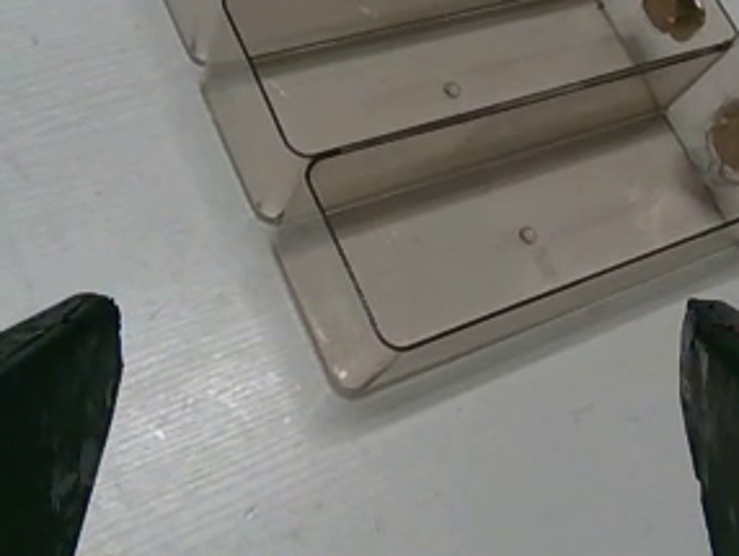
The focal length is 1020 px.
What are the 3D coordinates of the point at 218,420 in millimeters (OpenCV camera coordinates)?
(-56, 52, 387)

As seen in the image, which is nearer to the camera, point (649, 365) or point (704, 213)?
point (649, 365)

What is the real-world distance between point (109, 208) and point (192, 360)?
70 mm

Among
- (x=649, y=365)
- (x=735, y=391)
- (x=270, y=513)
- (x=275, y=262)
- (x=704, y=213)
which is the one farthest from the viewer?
(x=704, y=213)

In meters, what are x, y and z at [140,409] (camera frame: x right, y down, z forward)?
(-0.083, 0.047, 0.380)

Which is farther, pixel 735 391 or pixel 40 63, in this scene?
pixel 40 63

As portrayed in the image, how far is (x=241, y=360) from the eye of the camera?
1.305 feet

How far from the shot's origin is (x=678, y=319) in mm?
464

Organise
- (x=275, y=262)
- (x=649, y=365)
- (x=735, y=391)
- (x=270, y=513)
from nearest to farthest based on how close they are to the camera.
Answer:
(x=735, y=391)
(x=270, y=513)
(x=275, y=262)
(x=649, y=365)

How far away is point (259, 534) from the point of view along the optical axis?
37.5 cm

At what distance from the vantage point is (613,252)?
46.8 cm

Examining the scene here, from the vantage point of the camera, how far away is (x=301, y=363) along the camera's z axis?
1.327 ft

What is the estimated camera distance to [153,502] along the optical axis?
1.212 feet

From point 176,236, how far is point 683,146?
10.18 inches

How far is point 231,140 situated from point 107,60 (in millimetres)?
62

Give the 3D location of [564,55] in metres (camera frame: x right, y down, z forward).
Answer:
(0.099, -0.113, 0.505)

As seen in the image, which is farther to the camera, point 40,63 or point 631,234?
point 631,234

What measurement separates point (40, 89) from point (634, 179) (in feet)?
0.900

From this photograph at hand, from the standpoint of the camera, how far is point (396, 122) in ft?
1.506

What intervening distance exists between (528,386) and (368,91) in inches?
5.93

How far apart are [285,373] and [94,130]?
0.414ft

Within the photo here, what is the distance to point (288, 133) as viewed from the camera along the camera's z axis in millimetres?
441

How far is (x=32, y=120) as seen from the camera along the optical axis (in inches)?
16.16
